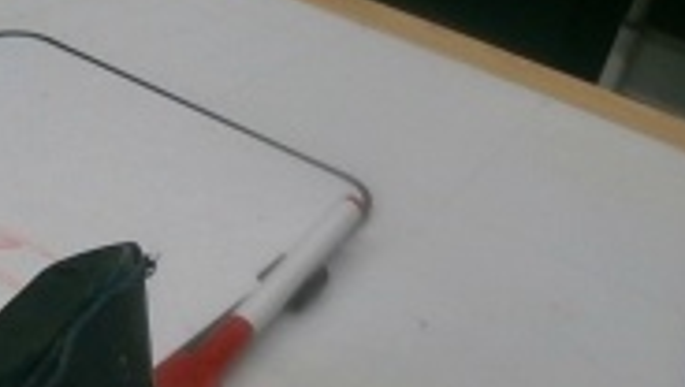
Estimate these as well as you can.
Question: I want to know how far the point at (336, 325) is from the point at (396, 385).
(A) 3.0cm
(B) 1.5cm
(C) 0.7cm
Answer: A

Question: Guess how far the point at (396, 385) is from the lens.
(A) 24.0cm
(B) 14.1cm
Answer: A

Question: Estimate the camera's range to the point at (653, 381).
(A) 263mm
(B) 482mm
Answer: A

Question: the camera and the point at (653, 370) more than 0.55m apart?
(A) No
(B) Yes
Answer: A

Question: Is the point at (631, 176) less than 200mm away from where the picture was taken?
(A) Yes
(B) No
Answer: B

